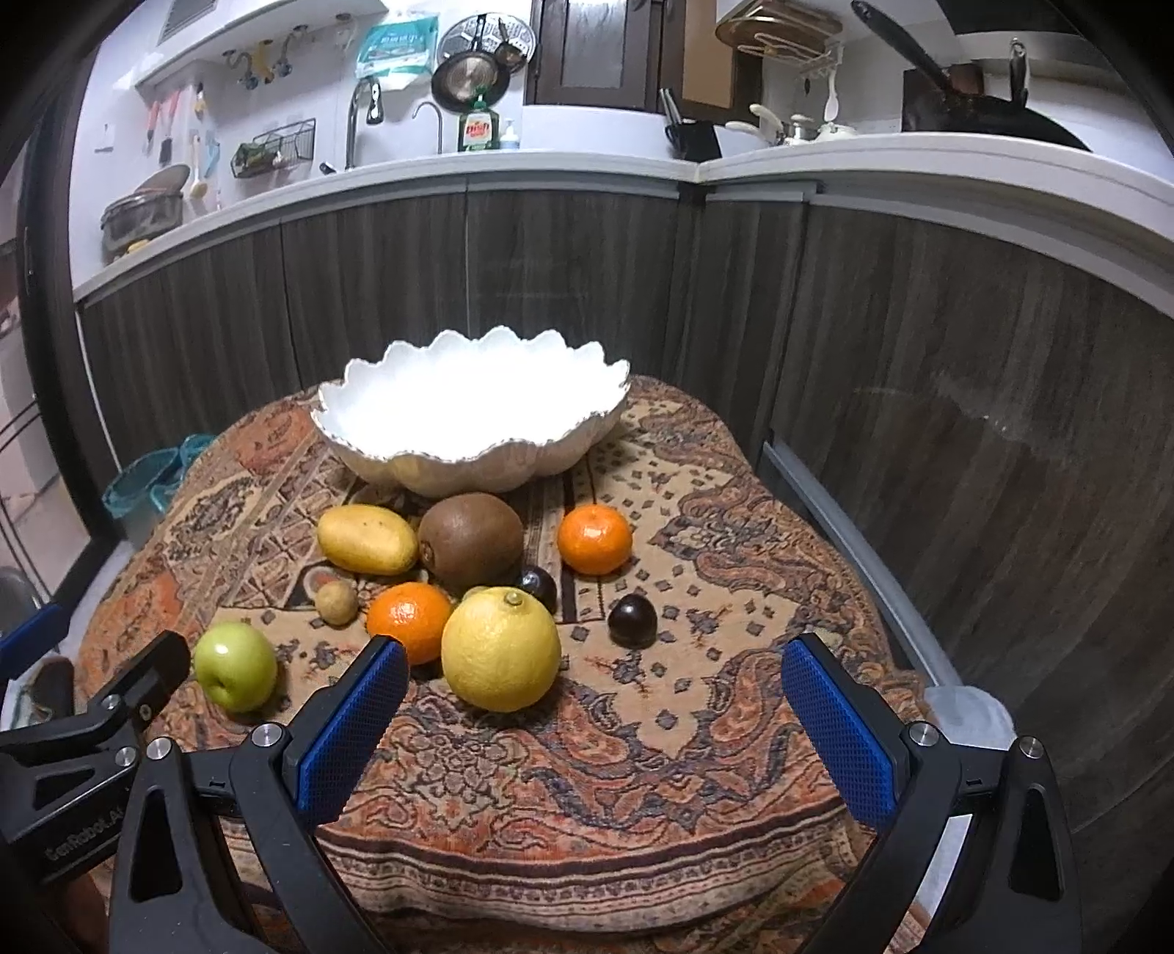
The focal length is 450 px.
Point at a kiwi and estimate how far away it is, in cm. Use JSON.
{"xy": [470, 534], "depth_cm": 24.6}
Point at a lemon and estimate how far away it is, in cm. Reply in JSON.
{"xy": [499, 647], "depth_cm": 16.9}
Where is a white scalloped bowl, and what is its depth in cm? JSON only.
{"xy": [454, 415], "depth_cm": 44.6}
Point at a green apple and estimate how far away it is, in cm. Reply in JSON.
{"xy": [234, 660], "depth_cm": 15.6}
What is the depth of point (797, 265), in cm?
45.0
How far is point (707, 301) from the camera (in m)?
0.73
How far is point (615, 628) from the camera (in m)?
0.23
